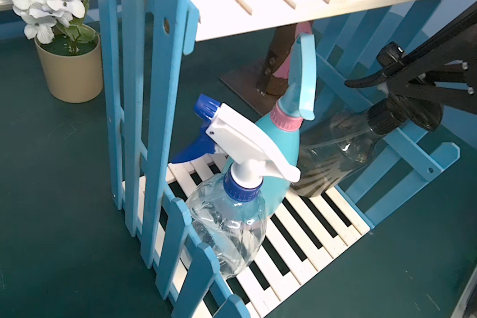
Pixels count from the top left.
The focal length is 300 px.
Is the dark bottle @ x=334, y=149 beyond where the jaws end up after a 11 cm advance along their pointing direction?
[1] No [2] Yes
[2] Yes
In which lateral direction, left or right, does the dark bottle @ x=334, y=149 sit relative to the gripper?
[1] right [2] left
[1] right
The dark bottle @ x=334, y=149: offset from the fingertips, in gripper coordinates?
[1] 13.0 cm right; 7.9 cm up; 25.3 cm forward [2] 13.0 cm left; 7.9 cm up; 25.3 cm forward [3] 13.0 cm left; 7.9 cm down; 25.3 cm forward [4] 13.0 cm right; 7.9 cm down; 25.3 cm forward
[4] 13.0 cm right; 7.9 cm down; 25.3 cm forward
